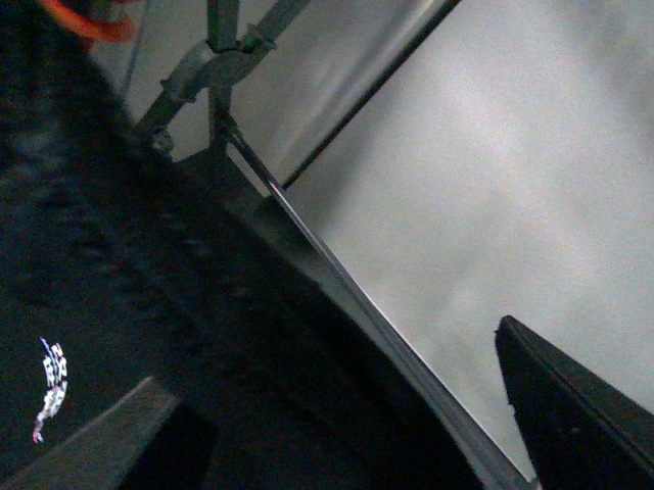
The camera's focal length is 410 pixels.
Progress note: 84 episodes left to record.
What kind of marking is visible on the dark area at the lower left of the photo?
There is a small, pale, curved marking with a speckled appearance.

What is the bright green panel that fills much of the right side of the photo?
The panel is not bright green; it is a plain, pale grey surface.

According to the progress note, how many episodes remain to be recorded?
According to the note, 84 episodes remain to be recorded.

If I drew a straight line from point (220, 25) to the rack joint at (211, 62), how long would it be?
It comes to 70 mm.

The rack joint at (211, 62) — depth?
It's roughly 615 mm from the lens.

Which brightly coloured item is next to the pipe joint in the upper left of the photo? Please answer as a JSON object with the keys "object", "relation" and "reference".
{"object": "orange curved item", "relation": "next to", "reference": "pipe joint"}

